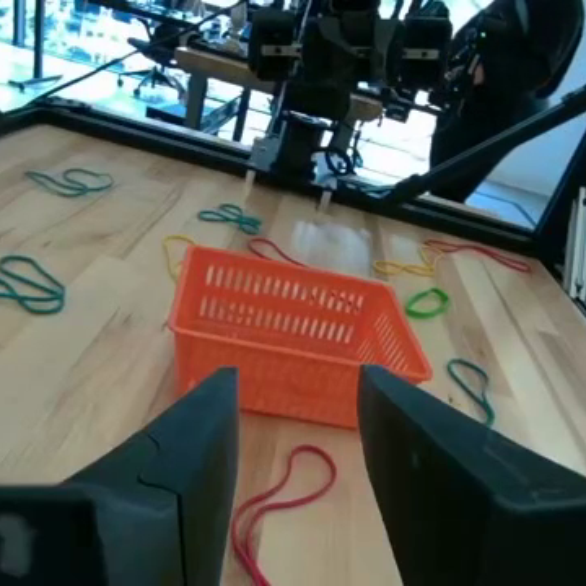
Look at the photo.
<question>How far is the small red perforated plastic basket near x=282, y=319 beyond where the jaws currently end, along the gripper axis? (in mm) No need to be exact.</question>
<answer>about 272 millimetres</answer>
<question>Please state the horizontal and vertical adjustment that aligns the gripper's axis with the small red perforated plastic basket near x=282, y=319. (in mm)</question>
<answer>right 9 millimetres; down 95 millimetres</answer>
